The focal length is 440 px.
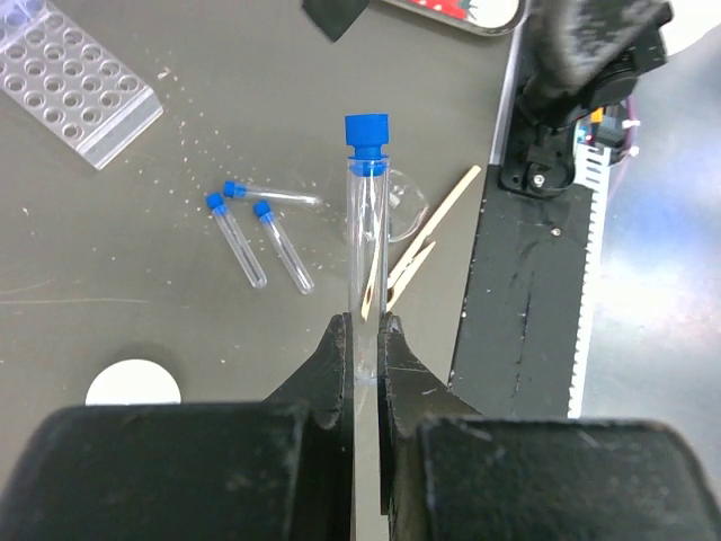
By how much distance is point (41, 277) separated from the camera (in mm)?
344

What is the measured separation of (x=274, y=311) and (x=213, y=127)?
0.172 metres

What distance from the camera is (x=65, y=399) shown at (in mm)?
333

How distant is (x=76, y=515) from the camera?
30 mm

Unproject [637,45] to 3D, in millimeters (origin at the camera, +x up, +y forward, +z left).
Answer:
(162, 313, -195)

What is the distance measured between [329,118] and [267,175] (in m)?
0.080

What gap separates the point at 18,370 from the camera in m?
0.331

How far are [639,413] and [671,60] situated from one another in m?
0.392

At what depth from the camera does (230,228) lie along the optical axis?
37.2cm

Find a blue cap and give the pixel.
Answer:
(367, 131)

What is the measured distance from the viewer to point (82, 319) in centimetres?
34.4

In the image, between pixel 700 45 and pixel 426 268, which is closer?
pixel 426 268

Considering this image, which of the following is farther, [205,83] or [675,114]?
[675,114]

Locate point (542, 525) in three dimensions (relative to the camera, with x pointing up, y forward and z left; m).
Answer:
(-0.017, 0.029, -0.012)

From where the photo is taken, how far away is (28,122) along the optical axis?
361 millimetres

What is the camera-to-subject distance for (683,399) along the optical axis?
426 mm

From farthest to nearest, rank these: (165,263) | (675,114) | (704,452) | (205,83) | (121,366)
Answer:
(675,114), (704,452), (205,83), (165,263), (121,366)

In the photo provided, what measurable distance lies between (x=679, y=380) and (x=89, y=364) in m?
0.534
